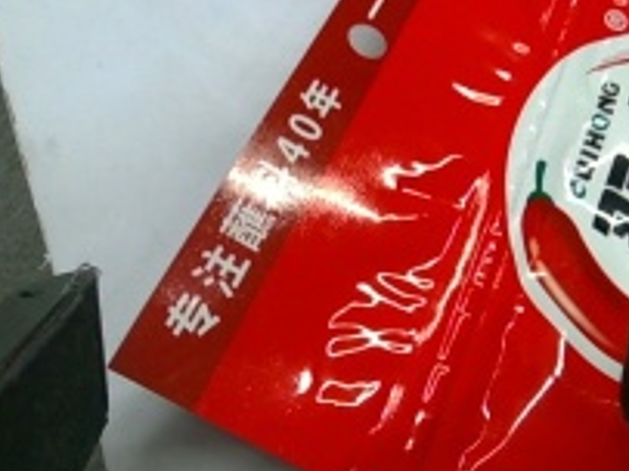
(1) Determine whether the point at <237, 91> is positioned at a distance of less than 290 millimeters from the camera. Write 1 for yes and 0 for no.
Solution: 1
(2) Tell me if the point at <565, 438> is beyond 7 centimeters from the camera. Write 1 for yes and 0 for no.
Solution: 1
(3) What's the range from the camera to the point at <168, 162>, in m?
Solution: Somewhere near 0.146 meters.
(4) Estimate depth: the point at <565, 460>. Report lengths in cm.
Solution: Somewhere near 10.4 centimeters.
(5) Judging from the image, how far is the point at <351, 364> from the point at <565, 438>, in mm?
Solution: My estimate is 35 millimeters.
